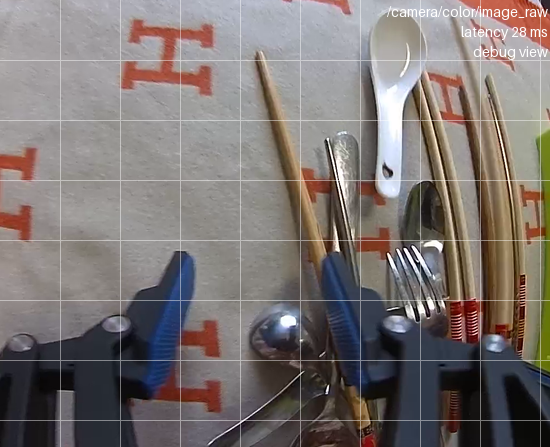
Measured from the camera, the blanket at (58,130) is 131 millimeters away.
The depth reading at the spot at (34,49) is 129 millimeters.
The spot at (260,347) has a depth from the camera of 144 millimeters.
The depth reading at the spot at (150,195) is 141 millimeters.
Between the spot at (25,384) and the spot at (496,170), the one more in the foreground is the spot at (25,384).
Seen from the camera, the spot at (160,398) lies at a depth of 132 millimeters.
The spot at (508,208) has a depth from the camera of 190 millimeters.
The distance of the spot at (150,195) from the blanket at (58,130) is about 56 millimeters.
